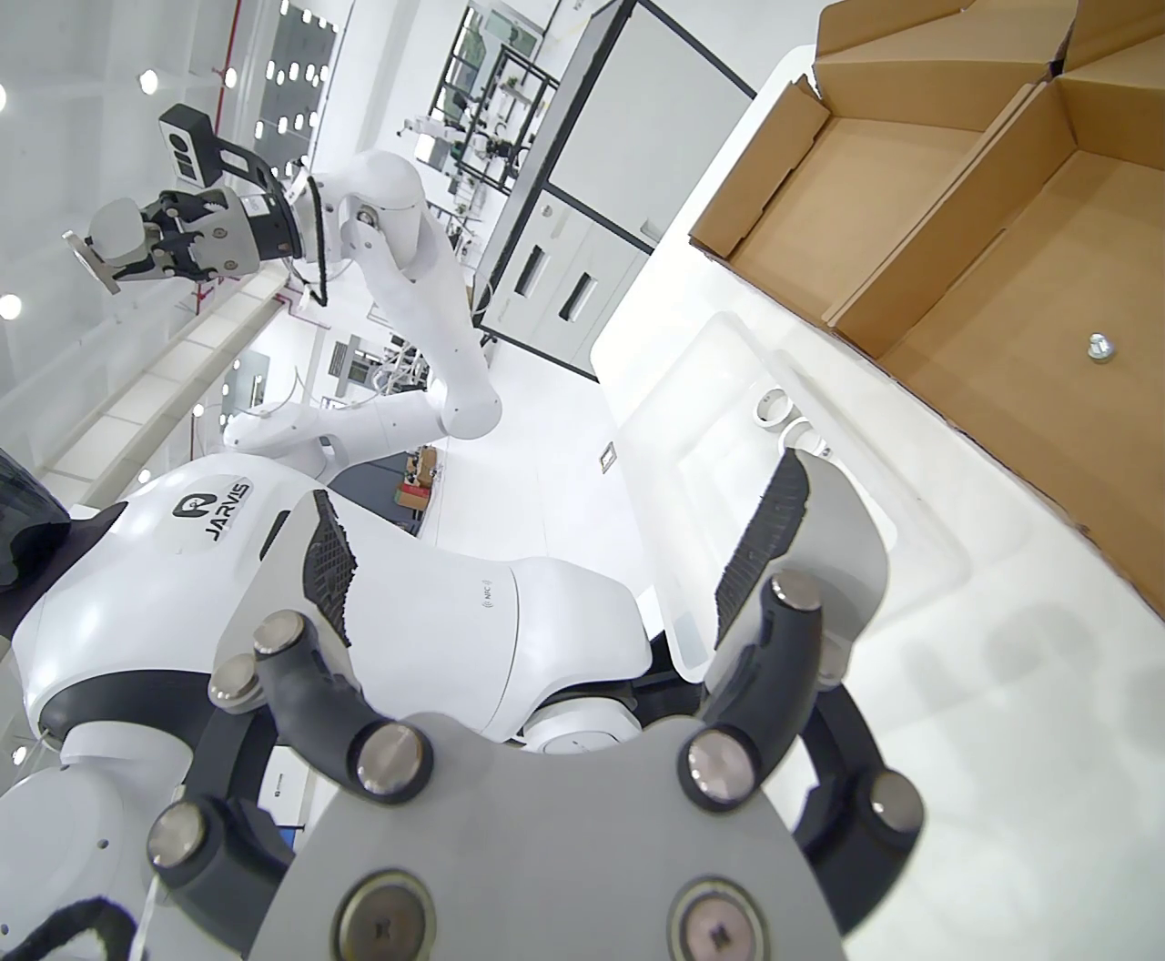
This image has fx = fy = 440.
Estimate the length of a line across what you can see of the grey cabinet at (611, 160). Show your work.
Physical size ≈ 72.6 cm
Edge pixels: (508, 340), (687, 31)
Size in the image = √((687 − 508)² + (340 − 31)²) = 357 px
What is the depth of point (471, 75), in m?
4.855
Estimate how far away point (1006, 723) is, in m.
0.226
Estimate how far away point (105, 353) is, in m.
4.309
